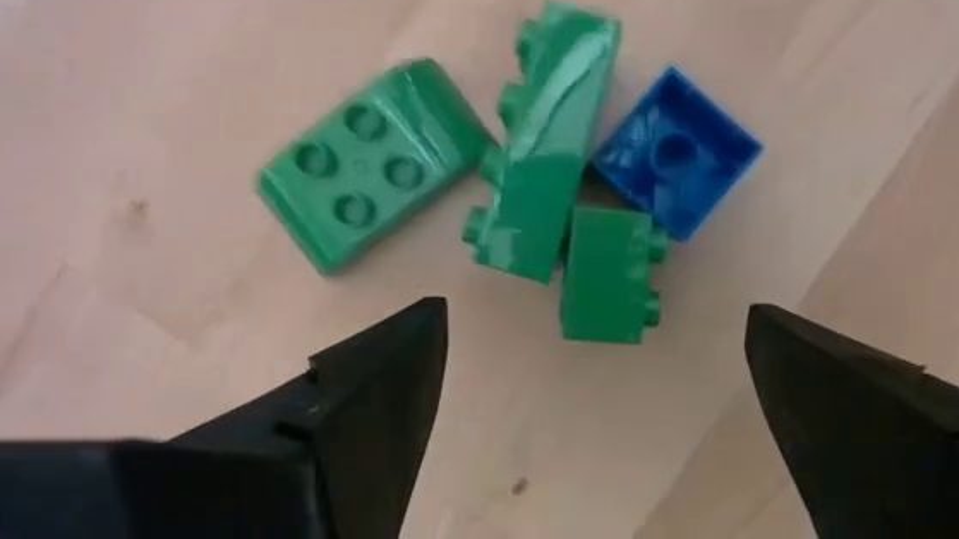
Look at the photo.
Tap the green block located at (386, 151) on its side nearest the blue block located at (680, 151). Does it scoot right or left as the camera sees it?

left

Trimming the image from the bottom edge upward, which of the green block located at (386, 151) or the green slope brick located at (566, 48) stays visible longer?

the green slope brick

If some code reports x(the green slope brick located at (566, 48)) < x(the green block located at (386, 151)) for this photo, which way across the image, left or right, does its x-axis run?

left

